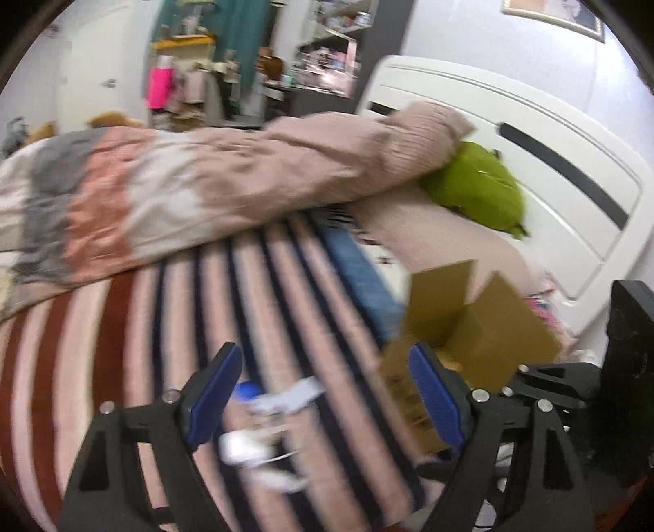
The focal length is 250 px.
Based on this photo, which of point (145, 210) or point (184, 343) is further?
point (145, 210)

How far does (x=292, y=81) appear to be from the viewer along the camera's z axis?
1259 mm

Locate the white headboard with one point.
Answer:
[552,143]

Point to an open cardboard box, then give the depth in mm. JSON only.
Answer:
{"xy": [470, 327], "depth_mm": 318}

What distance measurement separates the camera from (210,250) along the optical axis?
455mm

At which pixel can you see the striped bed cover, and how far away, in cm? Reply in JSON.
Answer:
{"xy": [172, 327], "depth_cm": 31.5}

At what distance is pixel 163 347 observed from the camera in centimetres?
28.9

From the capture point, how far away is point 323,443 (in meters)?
0.251

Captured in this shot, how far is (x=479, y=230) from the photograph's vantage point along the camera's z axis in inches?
21.97

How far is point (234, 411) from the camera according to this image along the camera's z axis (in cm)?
25.9

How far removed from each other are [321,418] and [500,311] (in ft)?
0.888

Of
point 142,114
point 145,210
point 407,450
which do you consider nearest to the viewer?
point 407,450

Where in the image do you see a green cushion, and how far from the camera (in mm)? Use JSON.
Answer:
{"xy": [478, 188], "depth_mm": 536}

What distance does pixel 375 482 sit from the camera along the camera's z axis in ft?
0.722

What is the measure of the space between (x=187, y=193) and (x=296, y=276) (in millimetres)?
261

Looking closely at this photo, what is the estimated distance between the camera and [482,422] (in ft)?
0.199

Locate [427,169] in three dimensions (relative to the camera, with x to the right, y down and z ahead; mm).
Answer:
(256, -269, 555)

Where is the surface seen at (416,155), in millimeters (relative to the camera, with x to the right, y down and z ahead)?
(211, -283, 511)

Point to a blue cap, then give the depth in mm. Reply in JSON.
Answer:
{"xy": [247, 389], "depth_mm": 283}

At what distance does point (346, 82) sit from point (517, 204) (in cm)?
124.3

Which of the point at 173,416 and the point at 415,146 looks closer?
the point at 173,416

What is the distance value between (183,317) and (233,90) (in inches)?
98.32
